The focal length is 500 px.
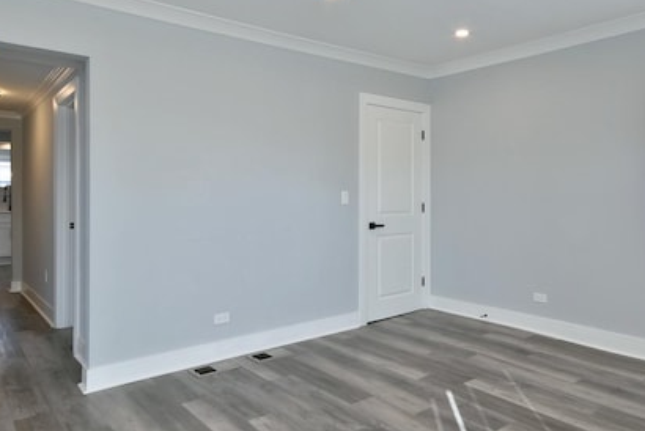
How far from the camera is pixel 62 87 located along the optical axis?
4982 mm

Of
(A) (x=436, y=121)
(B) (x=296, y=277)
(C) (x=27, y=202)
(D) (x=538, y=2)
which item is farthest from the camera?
(C) (x=27, y=202)

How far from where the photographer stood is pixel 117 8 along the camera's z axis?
139 inches

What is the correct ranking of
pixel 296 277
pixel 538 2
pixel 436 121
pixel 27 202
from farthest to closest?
pixel 27 202
pixel 436 121
pixel 296 277
pixel 538 2

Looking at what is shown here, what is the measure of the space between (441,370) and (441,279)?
6.09 feet

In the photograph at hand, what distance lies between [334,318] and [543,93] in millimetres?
2869

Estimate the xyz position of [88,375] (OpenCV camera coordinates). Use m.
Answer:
(-1.54, 1.06, 3.53)

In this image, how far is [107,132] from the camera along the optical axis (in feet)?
11.6

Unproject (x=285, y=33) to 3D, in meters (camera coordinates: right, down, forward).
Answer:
(-0.31, -1.57, 4.24)

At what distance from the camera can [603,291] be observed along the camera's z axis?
4026 mm

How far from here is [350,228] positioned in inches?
193

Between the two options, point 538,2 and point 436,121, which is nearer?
point 538,2

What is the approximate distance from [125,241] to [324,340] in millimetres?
1924

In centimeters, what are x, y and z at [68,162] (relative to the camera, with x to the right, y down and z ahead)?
(-248, -53, 512)

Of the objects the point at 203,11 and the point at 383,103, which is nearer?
the point at 203,11

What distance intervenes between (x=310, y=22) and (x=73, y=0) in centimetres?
166

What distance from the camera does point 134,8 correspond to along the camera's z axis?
3579mm

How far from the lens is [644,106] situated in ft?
12.1

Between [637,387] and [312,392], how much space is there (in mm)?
2194

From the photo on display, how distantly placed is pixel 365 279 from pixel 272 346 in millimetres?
1182

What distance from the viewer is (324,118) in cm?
466

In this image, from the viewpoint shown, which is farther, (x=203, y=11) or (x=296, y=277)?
(x=296, y=277)

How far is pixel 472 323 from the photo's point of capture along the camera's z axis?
4.93 meters
